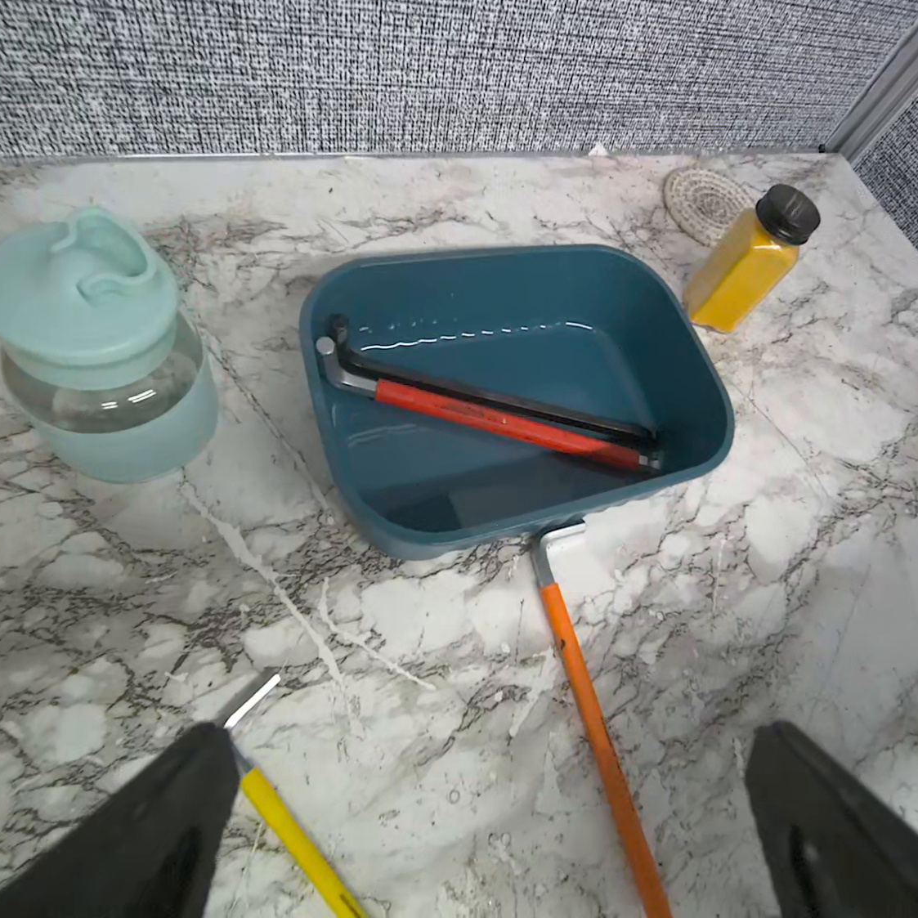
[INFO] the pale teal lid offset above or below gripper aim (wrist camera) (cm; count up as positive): 4
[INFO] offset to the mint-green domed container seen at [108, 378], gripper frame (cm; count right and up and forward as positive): [-15, 1, 14]
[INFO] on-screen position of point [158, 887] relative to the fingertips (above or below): below
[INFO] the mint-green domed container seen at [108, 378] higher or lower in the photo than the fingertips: higher
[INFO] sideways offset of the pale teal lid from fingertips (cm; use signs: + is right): -15
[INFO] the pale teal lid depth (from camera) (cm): 21
